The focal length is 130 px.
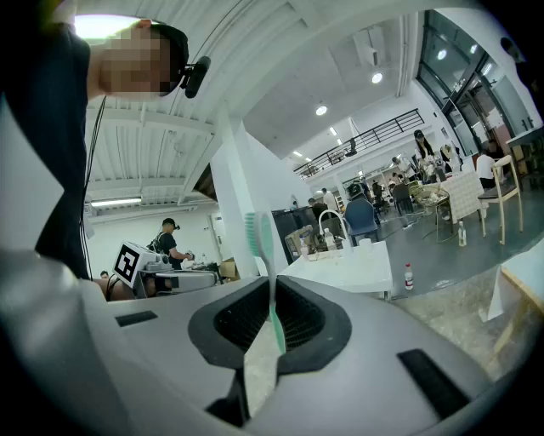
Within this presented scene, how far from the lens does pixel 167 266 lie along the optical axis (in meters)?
0.207

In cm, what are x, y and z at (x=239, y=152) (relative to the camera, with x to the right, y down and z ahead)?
(-37.6, -68.3, 129.2)

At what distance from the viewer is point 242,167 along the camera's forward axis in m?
1.264

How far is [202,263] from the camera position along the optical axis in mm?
2063

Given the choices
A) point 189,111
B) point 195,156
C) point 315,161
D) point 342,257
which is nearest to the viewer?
point 342,257

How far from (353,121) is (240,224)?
7.389 meters

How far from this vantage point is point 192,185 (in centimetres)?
272.1

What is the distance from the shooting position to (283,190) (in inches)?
138.22

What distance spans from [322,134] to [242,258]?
25.069 feet

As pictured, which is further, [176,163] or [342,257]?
[176,163]

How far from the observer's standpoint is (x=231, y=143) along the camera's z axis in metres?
1.316

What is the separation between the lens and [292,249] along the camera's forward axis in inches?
61.28

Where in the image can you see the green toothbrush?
[264, 256]

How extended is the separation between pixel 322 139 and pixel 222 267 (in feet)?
25.603

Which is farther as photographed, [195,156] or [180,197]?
[180,197]

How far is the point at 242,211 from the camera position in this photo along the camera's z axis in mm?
1325

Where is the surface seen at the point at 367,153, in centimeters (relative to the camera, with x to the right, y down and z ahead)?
(432.9, -281.7, 482.9)

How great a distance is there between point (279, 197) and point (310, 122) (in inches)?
212.93
